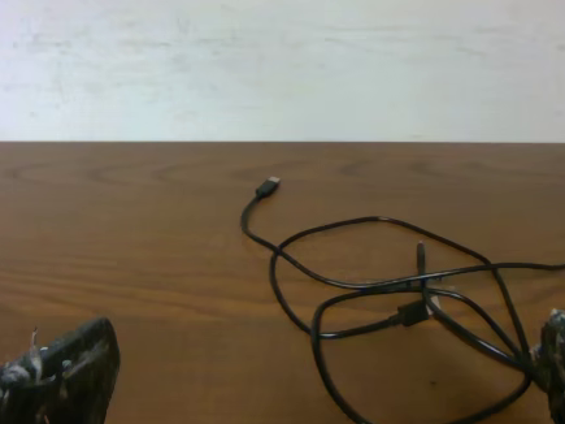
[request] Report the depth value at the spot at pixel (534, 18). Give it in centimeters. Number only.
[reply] 48.4
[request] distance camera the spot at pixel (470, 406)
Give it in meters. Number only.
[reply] 0.250
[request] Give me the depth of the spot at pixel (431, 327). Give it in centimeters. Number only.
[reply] 30.5
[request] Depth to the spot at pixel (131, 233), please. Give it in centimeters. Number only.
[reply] 44.1
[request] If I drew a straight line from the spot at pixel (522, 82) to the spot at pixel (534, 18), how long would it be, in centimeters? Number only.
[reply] 7.7
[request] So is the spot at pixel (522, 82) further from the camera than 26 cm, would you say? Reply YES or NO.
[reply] YES.
